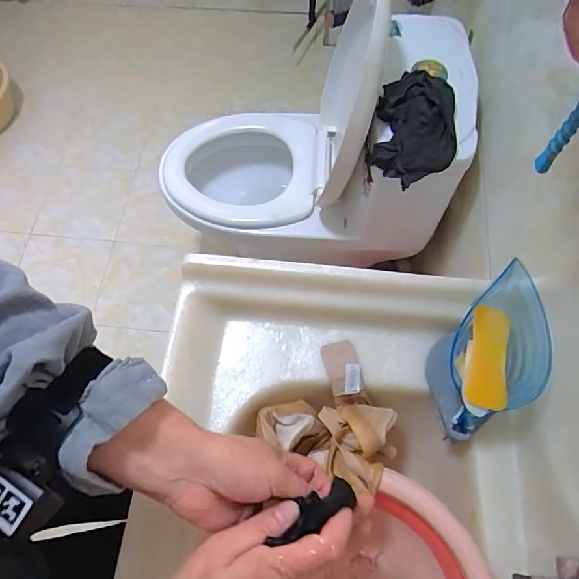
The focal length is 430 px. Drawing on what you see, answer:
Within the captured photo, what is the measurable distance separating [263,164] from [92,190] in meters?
0.747

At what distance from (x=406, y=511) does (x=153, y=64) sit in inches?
77.77

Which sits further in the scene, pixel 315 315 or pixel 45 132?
pixel 45 132

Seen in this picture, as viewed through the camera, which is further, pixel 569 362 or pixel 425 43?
pixel 425 43

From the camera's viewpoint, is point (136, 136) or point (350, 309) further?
point (136, 136)

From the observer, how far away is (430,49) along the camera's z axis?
0.841 m

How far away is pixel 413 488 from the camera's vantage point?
17.75 inches

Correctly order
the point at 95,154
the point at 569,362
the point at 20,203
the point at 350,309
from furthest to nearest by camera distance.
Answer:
the point at 95,154, the point at 20,203, the point at 350,309, the point at 569,362

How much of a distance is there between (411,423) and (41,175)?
64.97 inches

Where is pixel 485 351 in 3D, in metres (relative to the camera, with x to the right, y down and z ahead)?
(0.196, 0.062, 0.431)

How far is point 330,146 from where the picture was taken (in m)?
1.121

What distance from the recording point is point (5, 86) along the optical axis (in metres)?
1.769

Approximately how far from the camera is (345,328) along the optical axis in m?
0.502

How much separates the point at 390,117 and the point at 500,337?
0.490m

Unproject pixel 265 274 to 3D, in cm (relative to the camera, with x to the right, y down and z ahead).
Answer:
(-2.8, -1.7, 48.7)

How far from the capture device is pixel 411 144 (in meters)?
0.742

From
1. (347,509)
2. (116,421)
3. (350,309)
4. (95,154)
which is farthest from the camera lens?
(95,154)

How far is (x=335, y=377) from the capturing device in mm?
481

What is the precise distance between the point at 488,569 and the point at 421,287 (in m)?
0.280

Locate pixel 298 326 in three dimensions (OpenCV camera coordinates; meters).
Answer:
(0.010, 0.043, 0.507)

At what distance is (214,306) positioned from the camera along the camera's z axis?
0.504 m

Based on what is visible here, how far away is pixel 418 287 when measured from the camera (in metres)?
0.476

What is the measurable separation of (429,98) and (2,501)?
782mm
